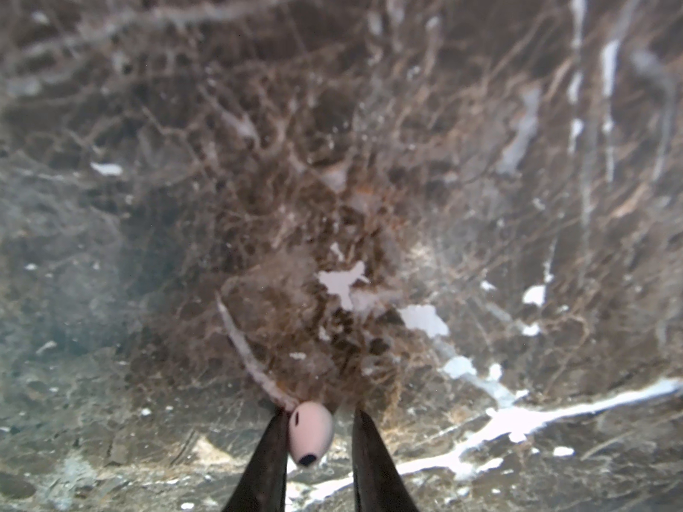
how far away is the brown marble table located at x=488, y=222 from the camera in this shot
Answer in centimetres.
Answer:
approx. 7.0 centimetres
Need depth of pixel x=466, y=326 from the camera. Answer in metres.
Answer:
approx. 0.081 metres
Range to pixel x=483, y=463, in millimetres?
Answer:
approx. 107 millimetres
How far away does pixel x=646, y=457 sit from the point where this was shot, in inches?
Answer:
approx. 4.3 inches
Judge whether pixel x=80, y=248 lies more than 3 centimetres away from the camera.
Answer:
yes
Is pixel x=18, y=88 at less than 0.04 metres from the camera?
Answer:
no
